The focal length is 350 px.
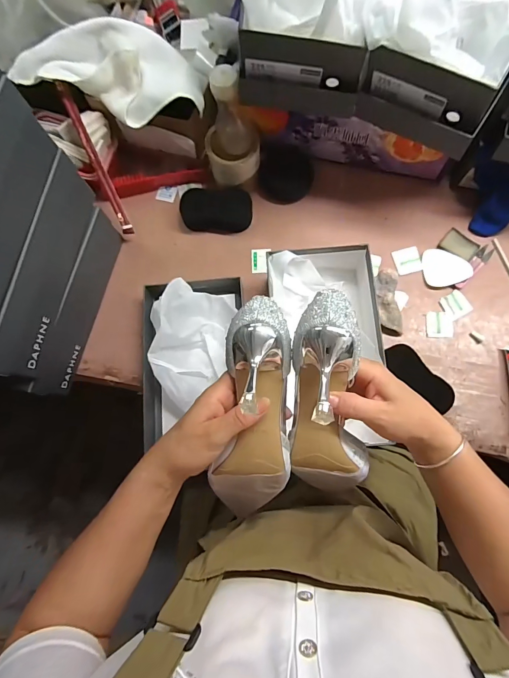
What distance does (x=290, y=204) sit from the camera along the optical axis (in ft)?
2.133

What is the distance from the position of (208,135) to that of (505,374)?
623 mm

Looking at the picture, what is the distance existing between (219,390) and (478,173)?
0.564m

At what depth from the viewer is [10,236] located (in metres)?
0.427

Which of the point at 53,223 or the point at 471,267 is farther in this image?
the point at 471,267

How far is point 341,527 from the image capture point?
0.350 m

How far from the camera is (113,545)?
316 millimetres

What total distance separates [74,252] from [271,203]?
33.8 cm

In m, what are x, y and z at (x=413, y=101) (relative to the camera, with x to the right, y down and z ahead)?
(0.209, -0.307, 0.458)

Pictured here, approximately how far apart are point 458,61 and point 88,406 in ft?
4.356

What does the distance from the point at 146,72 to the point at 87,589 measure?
2.214ft

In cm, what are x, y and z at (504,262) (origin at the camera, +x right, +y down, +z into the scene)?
(43.5, -13.1, 58.6)

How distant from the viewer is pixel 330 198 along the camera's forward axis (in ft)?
2.137

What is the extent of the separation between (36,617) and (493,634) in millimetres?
368

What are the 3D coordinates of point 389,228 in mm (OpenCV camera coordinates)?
(247, -200, 629)

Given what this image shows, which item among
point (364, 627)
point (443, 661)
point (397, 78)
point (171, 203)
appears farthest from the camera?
point (171, 203)

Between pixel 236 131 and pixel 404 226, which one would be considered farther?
pixel 404 226

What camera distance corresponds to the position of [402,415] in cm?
30.7

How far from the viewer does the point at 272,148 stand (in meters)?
0.630

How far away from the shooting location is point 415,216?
2.052ft

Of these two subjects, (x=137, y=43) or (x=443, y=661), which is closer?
(x=443, y=661)

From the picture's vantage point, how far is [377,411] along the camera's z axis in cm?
30.0

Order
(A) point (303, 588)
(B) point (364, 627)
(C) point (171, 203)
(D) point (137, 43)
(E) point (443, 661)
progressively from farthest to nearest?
(C) point (171, 203) > (D) point (137, 43) > (A) point (303, 588) > (B) point (364, 627) > (E) point (443, 661)
